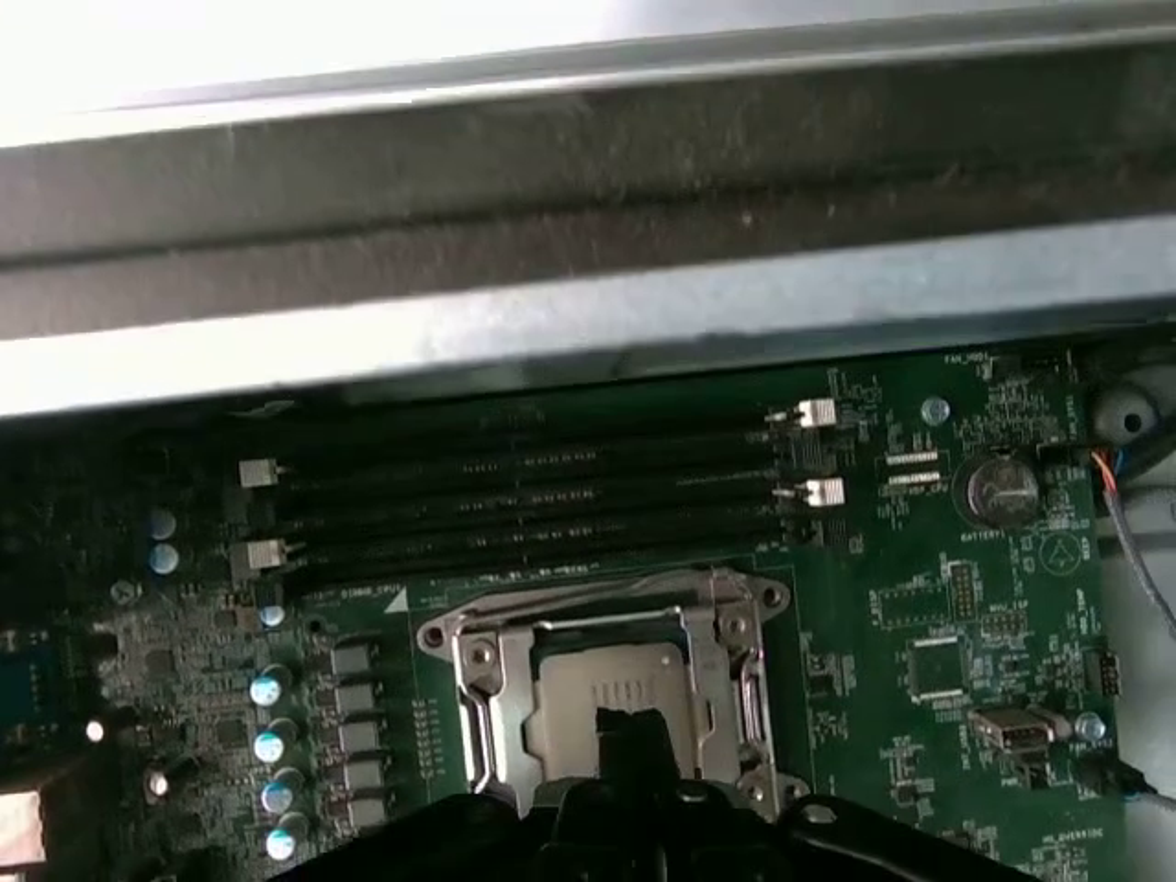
To be in the horizontal centre of the wrist-camera image, the chip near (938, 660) would need to be nudged to the left.
The horizontal direction the chip must move in the image to reach the silver cpu cover near (541, 656) is left.
